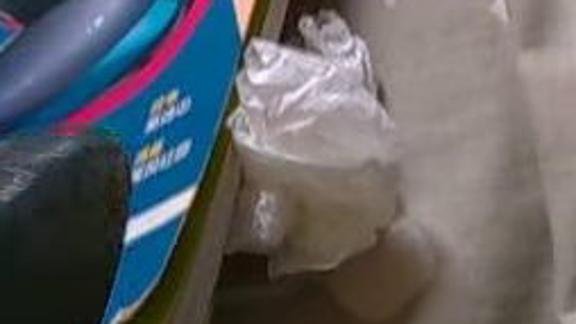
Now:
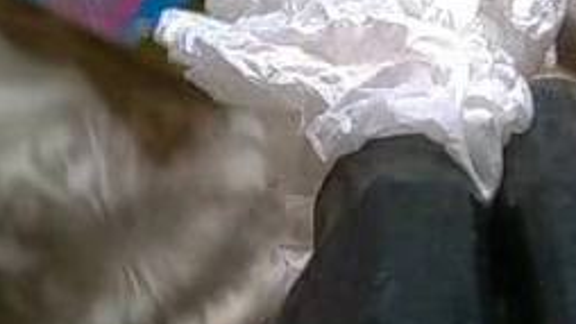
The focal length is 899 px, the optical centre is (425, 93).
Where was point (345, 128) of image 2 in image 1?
moved
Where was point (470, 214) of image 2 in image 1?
on the gripper
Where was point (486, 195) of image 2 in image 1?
moved
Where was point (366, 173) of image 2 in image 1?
on the gripper
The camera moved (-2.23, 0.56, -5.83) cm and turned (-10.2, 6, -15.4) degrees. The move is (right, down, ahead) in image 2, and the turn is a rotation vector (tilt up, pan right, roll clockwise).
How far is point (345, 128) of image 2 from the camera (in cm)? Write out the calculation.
In image 1: it moved, so can't triangulate
Depth by eye ≈ 8.2 cm
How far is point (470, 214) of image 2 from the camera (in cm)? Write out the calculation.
In image 1: it moves with the camera, so can't triangulate
Depth by eye ≈ 6.8 cm
